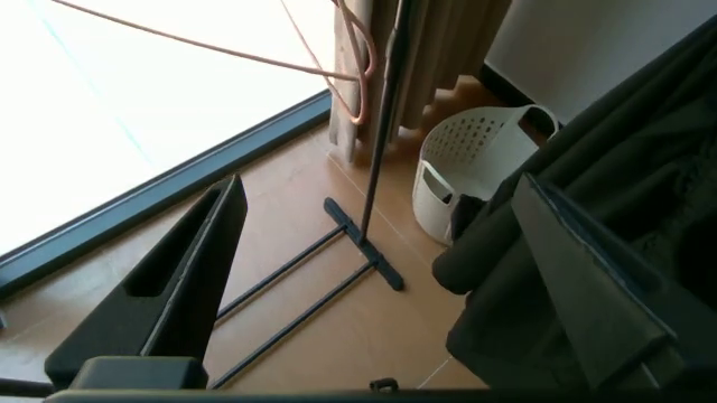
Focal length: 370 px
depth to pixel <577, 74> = 4.7 feet.
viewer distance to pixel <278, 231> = 4.2 feet.
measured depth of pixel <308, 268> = 4.0 feet.
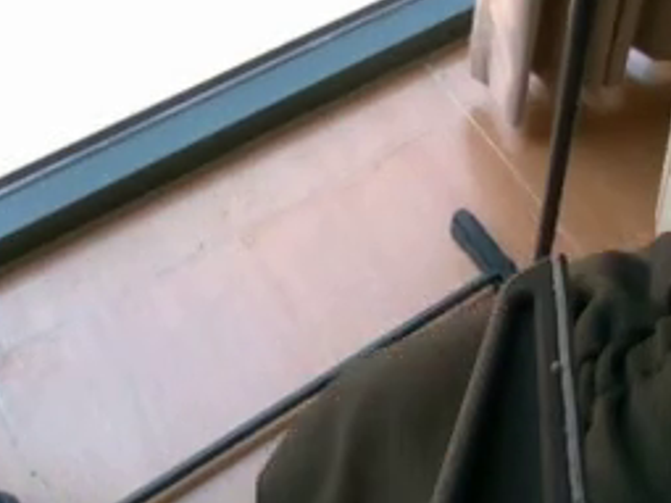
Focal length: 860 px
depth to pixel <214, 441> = 4.1 feet.
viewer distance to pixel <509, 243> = 4.4 feet.
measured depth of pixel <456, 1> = 5.1 feet.
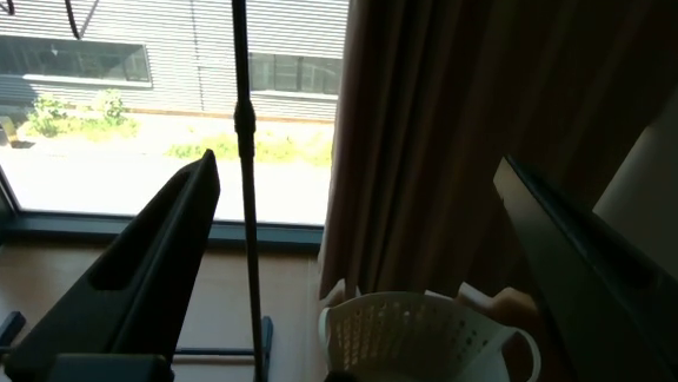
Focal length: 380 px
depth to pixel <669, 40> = 2.9 feet.
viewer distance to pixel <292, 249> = 5.0 feet.
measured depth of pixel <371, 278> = 4.5 feet.
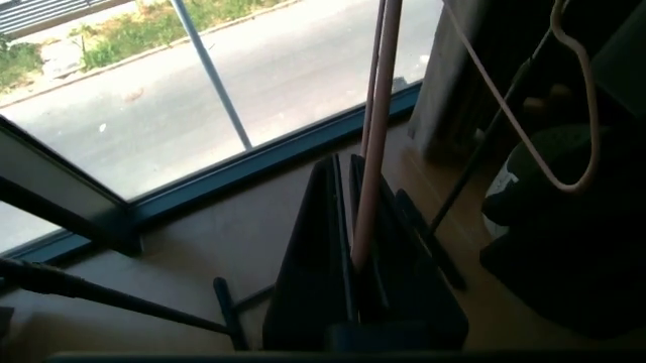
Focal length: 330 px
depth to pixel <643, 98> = 4.1 feet.
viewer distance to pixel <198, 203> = 4.4 feet.
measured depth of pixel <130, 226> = 4.2 feet.
